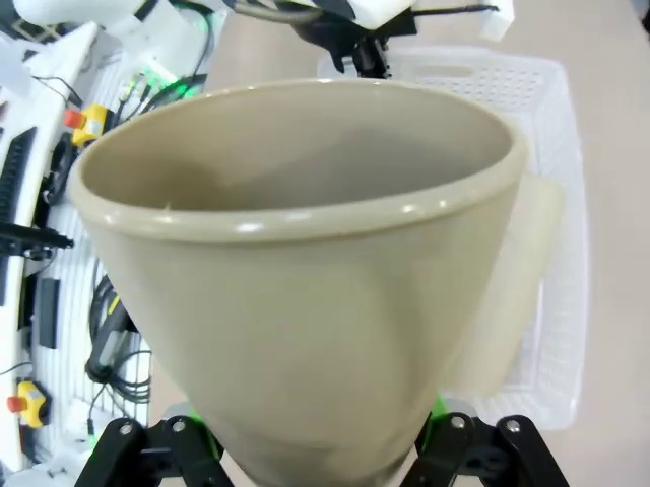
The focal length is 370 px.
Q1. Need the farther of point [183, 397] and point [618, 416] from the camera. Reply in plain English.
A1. Point [183, 397].

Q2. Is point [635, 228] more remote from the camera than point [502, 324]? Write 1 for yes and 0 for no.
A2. 1

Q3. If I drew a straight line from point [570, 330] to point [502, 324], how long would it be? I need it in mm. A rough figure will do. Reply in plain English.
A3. Around 61 mm.

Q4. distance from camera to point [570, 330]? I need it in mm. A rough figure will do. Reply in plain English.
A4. It's roughly 221 mm from the lens.

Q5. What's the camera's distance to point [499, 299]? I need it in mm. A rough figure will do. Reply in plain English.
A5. I'd say 219 mm.

